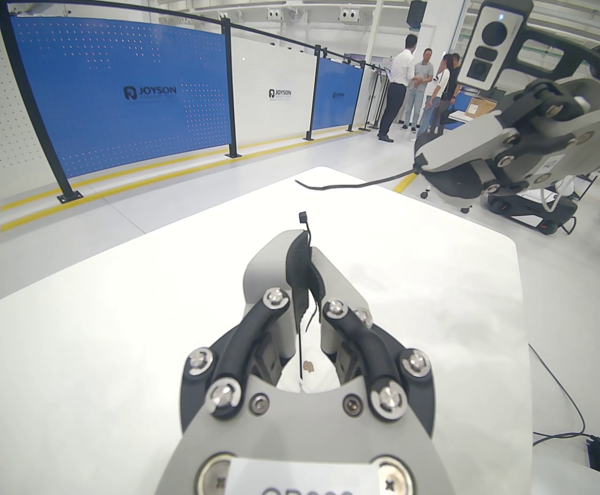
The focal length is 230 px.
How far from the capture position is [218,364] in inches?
2.74

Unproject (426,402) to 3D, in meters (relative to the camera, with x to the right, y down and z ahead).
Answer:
(0.035, 0.045, 0.062)

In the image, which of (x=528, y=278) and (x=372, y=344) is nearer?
(x=372, y=344)

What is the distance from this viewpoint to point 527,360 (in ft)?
0.923

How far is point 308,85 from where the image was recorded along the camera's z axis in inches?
113.75

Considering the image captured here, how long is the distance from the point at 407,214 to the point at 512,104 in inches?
17.86

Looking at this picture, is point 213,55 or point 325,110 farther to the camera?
point 325,110

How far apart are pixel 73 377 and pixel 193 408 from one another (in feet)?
0.875

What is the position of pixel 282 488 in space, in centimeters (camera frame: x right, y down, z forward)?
(-0.5, 5.1, 4.4)

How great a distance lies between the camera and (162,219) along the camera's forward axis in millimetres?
1447

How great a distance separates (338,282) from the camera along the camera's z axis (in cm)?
10.3

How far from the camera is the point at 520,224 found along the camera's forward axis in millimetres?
2067

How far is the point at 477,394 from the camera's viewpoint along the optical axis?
0.793 ft

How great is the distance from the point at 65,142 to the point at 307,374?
79.24 inches

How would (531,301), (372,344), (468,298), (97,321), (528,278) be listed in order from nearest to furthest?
(372,344), (97,321), (468,298), (531,301), (528,278)

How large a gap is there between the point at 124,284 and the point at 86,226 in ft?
4.808

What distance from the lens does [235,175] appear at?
211.2cm

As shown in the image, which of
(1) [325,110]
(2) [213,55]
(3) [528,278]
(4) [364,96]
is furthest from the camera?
(4) [364,96]

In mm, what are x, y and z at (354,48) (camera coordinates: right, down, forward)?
(1024, -4160, 4491)

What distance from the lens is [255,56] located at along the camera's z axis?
2.132 meters

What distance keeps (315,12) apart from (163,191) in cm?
521.4

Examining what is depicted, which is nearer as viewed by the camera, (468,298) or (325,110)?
(468,298)

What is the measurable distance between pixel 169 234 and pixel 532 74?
1.693ft
